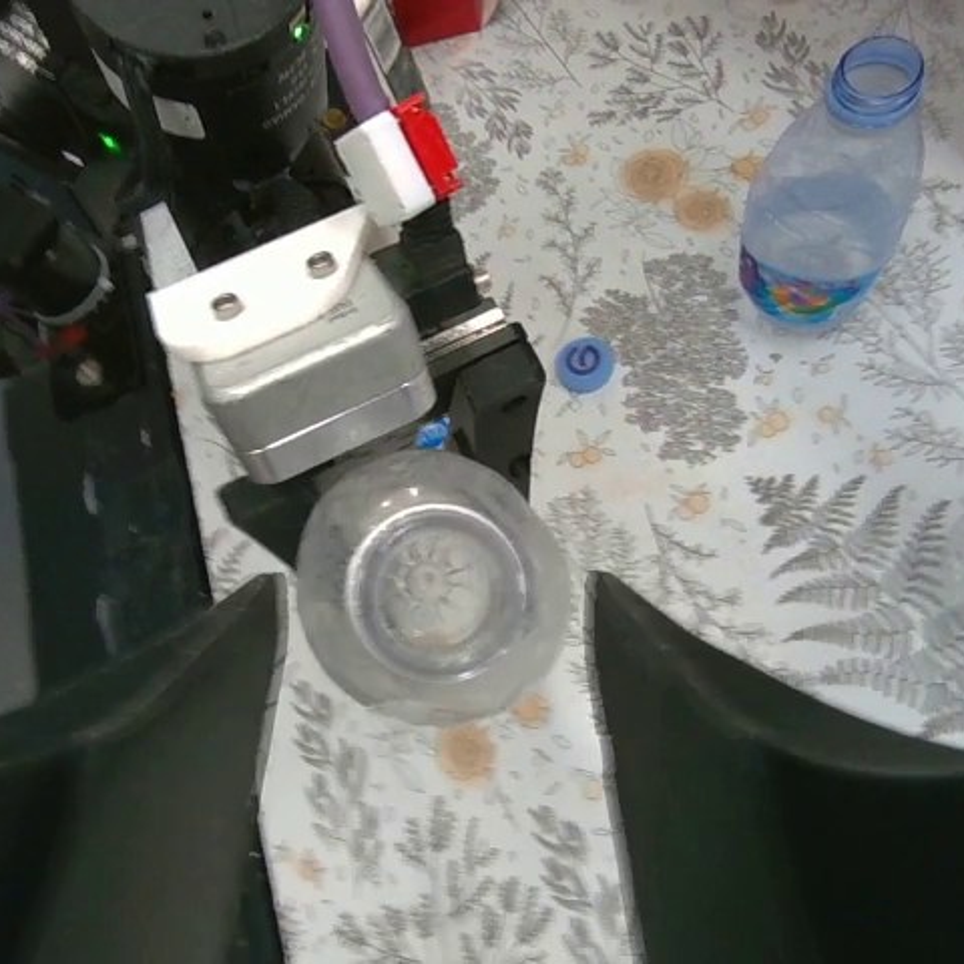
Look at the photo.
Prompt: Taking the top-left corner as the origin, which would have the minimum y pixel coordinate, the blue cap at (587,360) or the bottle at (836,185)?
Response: the bottle

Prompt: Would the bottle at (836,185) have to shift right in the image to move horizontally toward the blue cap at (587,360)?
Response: no

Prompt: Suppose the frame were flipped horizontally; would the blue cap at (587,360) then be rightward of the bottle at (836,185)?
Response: yes

